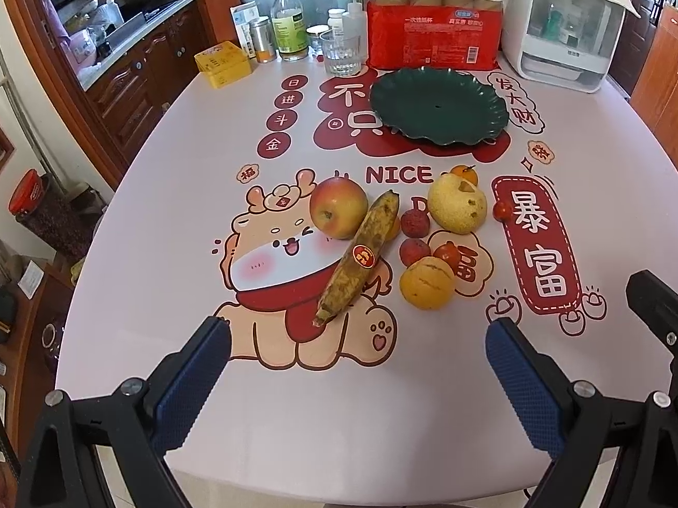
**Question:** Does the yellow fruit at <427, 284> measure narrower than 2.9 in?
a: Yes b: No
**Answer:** a

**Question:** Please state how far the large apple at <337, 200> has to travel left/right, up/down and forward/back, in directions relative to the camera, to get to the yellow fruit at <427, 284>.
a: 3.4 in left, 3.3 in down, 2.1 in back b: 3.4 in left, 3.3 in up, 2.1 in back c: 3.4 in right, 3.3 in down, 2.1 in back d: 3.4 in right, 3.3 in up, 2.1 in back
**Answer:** c

